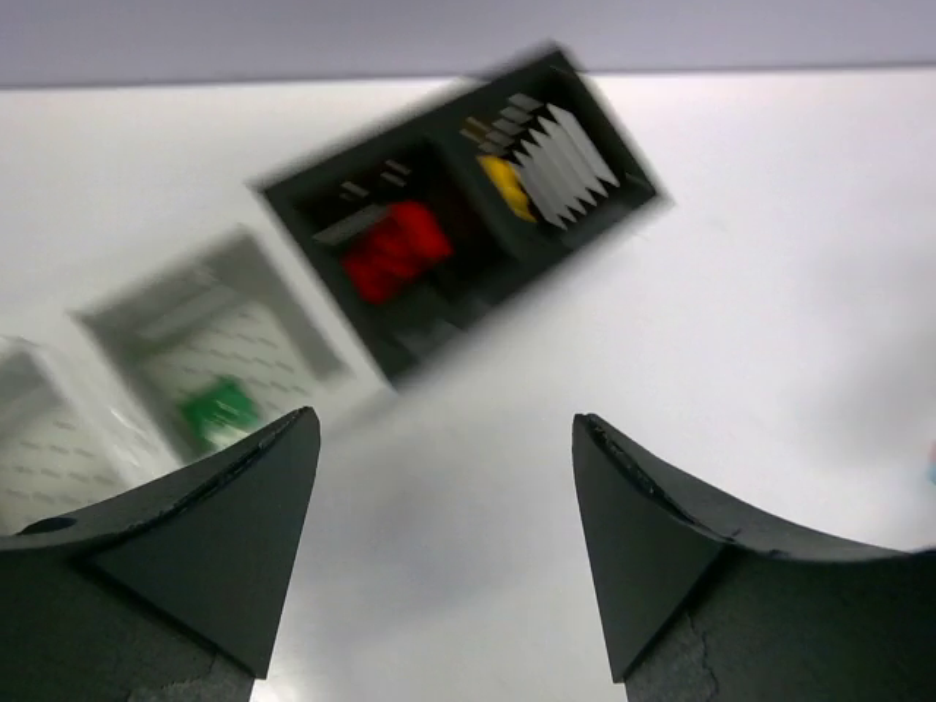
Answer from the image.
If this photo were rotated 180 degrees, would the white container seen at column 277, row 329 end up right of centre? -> yes
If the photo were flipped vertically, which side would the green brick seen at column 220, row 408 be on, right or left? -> left
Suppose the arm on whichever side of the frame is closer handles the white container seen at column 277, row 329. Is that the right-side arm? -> no
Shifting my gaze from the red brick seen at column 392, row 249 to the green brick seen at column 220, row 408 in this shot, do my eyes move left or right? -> left
